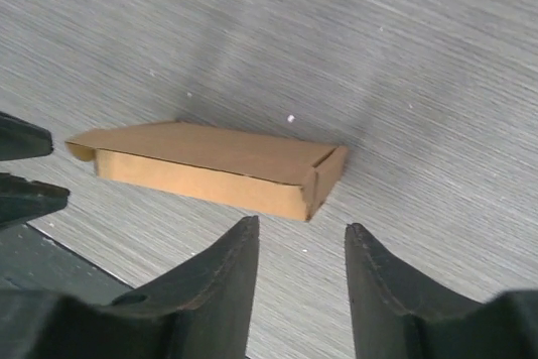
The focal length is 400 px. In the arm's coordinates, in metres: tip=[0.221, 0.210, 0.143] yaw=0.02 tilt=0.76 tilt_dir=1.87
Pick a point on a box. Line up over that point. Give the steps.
Box: pixel (278, 175)
Spot straight below the gripper: (351, 178)
Offset right in the picture ≈ -0.022 m
Offset up in the picture ≈ 0.013 m
Picture right, in the arm's axes = (cos(yaw), sin(yaw)) = (cos(0.02), sin(0.02)) = (1.000, 0.020)
Picture up, in the arm's axes = (-sin(yaw), cos(yaw)) = (-0.020, 1.000)
Move = offset right × picture right + offset up × picture up = -0.022 × (1.000, 0.020) + 0.013 × (-0.020, 1.000) = (-0.022, 0.013) m
Goal = tip + move = (0.221, 0.210) + (-0.022, 0.013) = (0.199, 0.223) m
Length of the move = √((-0.022)² + 0.013²) = 0.026 m
Lined up to begin with (within 0.02 m)? 0.026 ≥ 0.02, so no
